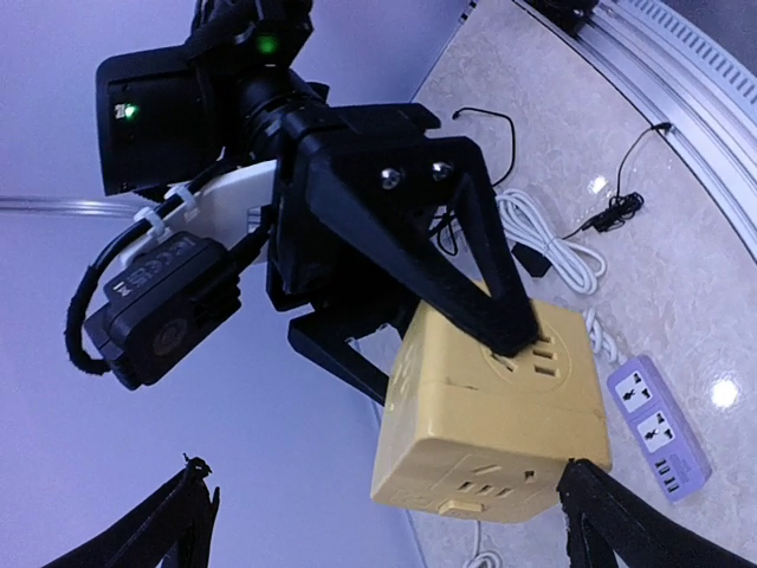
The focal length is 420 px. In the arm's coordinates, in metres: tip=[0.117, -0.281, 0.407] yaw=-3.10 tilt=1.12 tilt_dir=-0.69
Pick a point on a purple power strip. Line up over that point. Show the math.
Purple power strip: pixel (671, 449)
Where the gripper would land: (439, 479)
Error right in the image ≈ -0.054 m (as if seen from straight overhead; perspective puts the point's pixel right of the landing spot)
Error up in the image ≈ -0.072 m (as if seen from straight overhead; perspective puts the point's pixel above the landing spot)
Image right, in the arm's axes = (cos(yaw), sin(yaw)) = (cos(-3.10), sin(-3.10)) = (-0.999, -0.042)
Image up, in the arm's axes = (-sin(yaw), cos(yaw)) = (0.042, -0.999)
Move = error right × image right + error up × image up = -0.054 × (-0.999, -0.042) + (-0.072) × (0.042, -0.999) = (0.051, 0.074) m
New position = tip + move = (0.117, -0.281) + (0.051, 0.074) = (0.168, -0.207) m
Distance to move = √(0.051² + 0.074²) = 0.090 m
Lined up to begin with (within 0.02 m)? 0.090 ≥ 0.02, so no
